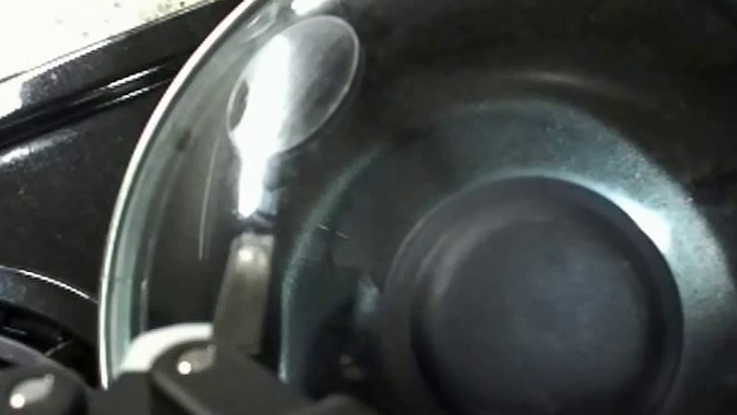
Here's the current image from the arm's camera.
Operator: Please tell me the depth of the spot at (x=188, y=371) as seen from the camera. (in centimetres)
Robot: 11.5
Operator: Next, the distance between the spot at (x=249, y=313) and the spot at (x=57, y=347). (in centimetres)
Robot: 20.7
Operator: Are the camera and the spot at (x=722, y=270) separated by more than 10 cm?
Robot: yep
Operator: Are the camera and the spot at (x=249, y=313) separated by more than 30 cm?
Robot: nope
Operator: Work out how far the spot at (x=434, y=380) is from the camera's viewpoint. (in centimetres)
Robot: 24.6
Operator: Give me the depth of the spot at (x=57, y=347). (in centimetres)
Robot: 31.7
